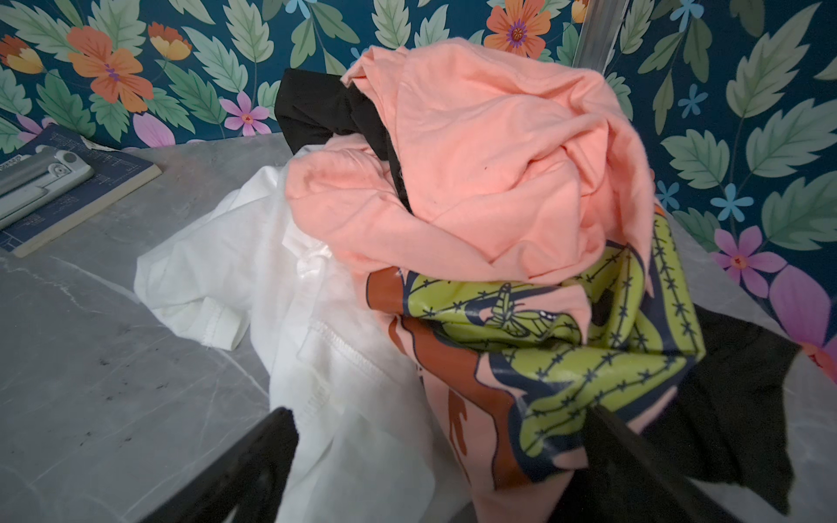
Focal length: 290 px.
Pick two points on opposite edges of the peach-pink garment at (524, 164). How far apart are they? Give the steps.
True size ~ 19.1 cm
Edges: (323, 148), (650, 174)
Size in pixels = sqrt((650 - 323)**2 + (174 - 148)**2) = 328 px
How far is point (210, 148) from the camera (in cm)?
36.2
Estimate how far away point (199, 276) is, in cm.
17.2
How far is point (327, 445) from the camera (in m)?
0.14
